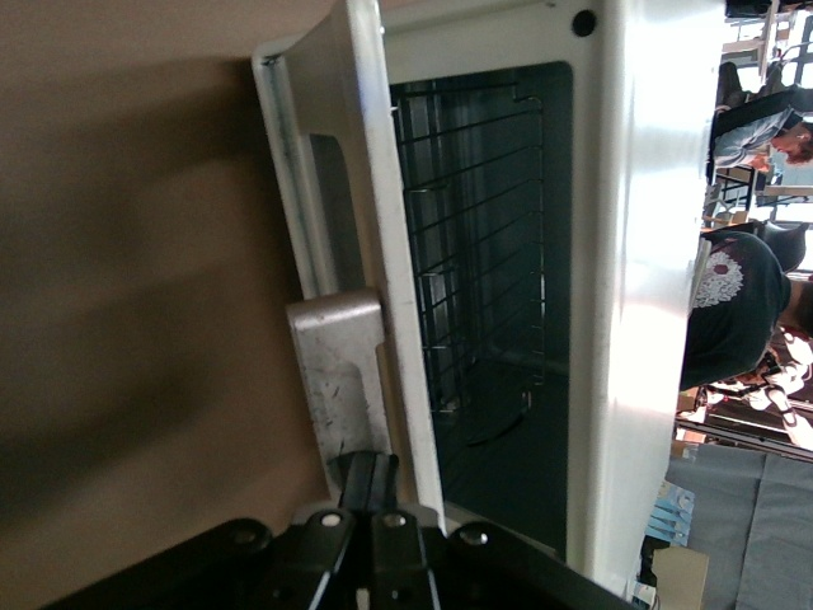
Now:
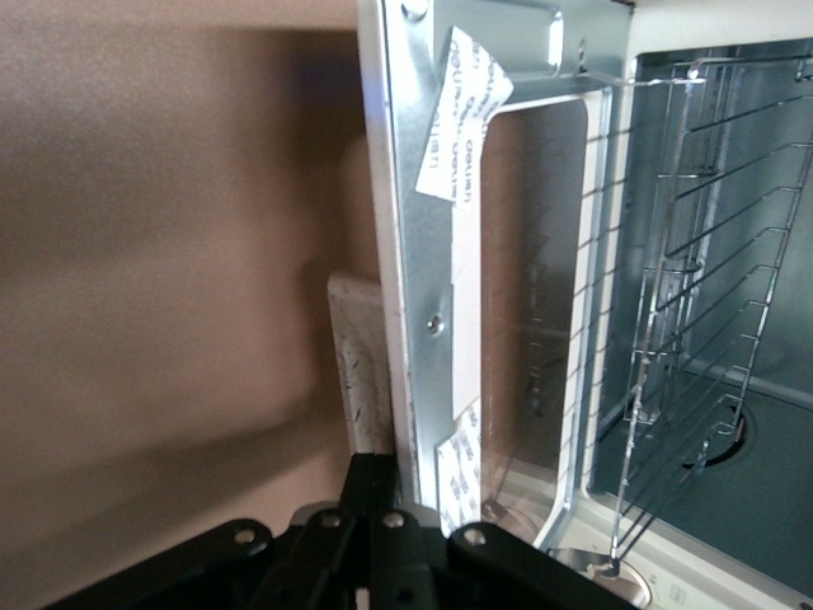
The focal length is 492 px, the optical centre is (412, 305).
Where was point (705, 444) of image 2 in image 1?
[494, 422]
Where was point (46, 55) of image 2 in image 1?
out of view
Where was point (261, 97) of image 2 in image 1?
out of view
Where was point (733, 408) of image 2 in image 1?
[524, 387]
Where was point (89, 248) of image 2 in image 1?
out of view
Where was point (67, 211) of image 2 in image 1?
out of view
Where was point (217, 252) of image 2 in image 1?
out of view
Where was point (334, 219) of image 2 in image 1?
[6, 262]
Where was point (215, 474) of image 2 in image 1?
out of view
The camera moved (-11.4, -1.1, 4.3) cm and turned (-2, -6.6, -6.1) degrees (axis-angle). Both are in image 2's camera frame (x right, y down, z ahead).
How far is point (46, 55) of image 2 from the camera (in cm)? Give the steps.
Same point in image 1: out of view, so can't triangulate
Estimated depth ≈ 10.9 cm
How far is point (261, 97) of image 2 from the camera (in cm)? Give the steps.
Same point in image 1: out of view, so can't triangulate
Estimated depth ≈ 14.6 cm
